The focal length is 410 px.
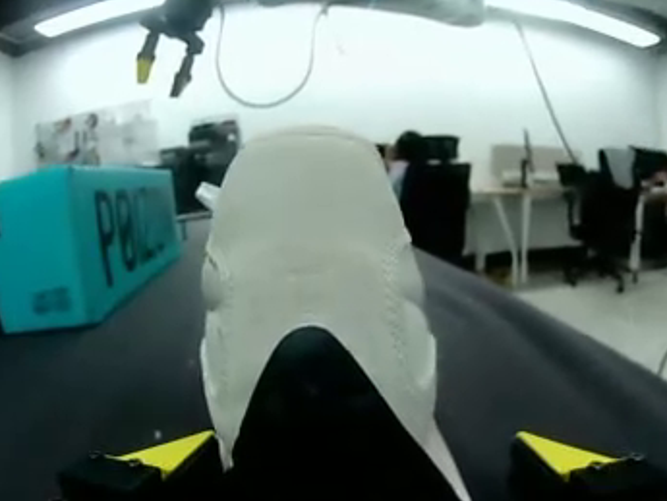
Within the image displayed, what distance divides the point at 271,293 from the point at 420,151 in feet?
7.536

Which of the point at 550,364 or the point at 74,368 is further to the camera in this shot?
the point at 74,368

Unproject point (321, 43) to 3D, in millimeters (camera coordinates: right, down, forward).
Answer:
(-125, -1718, 3086)

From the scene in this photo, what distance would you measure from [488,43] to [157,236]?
362.7cm

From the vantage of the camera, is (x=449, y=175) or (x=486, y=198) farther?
(x=486, y=198)

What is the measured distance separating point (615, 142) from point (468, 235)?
2045 millimetres

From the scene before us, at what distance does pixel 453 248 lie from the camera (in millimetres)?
2506

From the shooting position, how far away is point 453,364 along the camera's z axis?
0.226m

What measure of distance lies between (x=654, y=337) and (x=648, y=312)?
0.463 metres

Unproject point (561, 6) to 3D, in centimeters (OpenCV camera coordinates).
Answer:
(197.9, -227.5, 279.5)

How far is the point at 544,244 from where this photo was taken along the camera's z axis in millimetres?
3612

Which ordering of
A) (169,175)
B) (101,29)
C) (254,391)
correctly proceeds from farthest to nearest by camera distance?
1. (101,29)
2. (169,175)
3. (254,391)

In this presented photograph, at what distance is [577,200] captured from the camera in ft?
9.879

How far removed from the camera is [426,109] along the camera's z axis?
3.257 metres

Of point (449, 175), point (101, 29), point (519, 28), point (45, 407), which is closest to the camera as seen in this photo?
point (45, 407)

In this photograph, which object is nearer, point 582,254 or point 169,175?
point 169,175

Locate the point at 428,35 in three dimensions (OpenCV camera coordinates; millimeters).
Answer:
(781, -1895, 3158)

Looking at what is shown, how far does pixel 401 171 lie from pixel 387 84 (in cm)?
123.2

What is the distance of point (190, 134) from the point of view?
276.1 cm

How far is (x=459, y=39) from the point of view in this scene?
3185 millimetres

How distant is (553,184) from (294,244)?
11.802ft

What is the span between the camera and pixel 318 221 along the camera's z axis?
3.76 inches

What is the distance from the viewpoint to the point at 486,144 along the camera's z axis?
3355 mm
